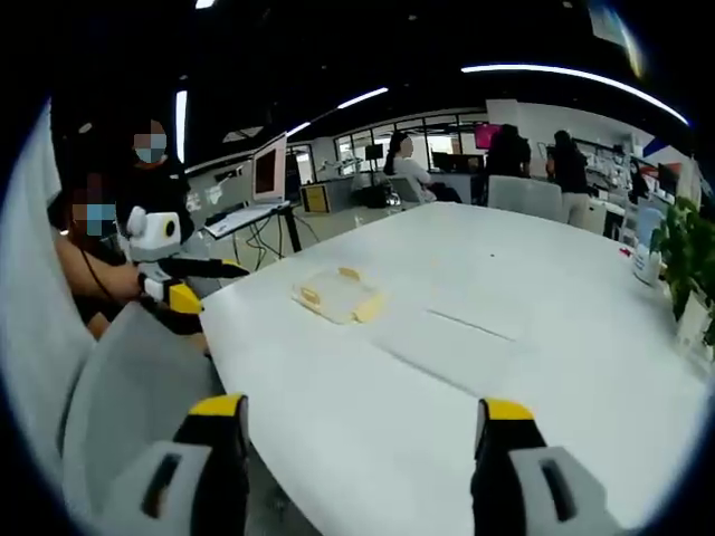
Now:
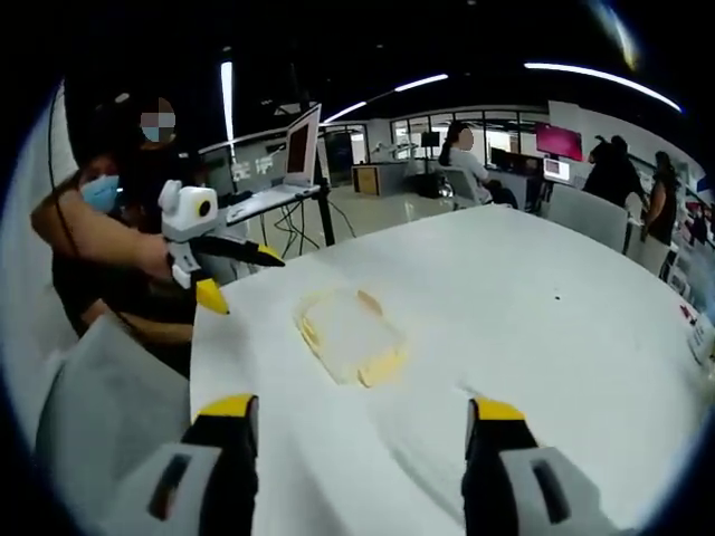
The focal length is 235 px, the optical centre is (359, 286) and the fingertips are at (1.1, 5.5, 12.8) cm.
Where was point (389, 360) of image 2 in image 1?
[372, 305]
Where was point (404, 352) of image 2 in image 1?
[381, 299]
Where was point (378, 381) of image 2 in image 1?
[369, 318]
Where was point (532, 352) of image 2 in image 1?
[481, 287]
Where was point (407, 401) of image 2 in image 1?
[392, 325]
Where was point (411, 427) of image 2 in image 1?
[400, 338]
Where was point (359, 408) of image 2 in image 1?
[358, 334]
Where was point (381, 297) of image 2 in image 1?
[358, 269]
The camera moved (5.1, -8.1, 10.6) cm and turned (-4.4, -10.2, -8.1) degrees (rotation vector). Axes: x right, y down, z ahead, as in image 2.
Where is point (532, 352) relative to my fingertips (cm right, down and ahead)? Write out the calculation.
In image 1: (481, 287)
Lens distortion: too large to triangulate
Estimated depth ≈ 24.1 cm
Right of the camera ≈ 22.9 cm
Down from the camera ≈ 8.8 cm
Offset = (right, down, depth) − fingertips = (22.9, 8.8, 24.1) − (1.1, 5.5, 12.8) = (21.8, 3.3, 11.3) cm
If I closed now, would that point be between the fingertips? no
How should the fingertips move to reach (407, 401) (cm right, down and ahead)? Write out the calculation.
In image 1: (392, 325)
Lens distortion: too large to triangulate
Estimated depth ≈ 22.3 cm
Right of the camera ≈ 5.0 cm
Down from the camera ≈ 12.2 cm
Offset = (right, down, depth) − fingertips = (5.0, 12.2, 22.3) − (1.1, 5.5, 12.8) = (3.9, 6.7, 9.5) cm
If I closed now, would that point be between the fingertips? no
